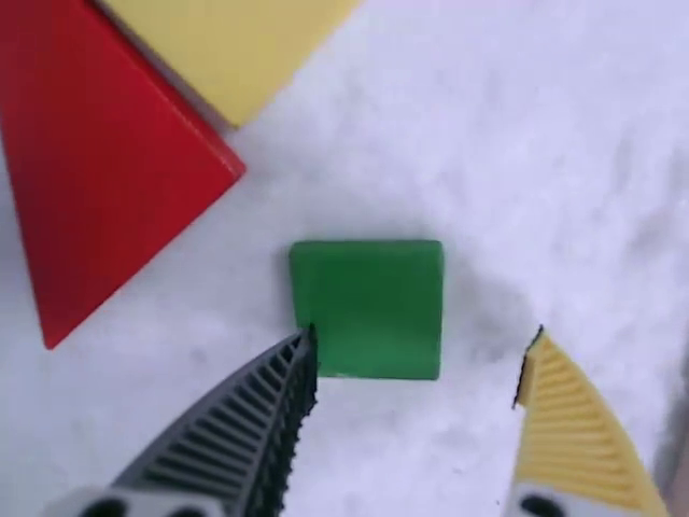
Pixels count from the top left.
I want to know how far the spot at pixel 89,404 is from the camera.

138 millimeters

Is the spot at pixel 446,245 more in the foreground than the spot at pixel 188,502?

no

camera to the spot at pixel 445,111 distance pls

105 millimeters

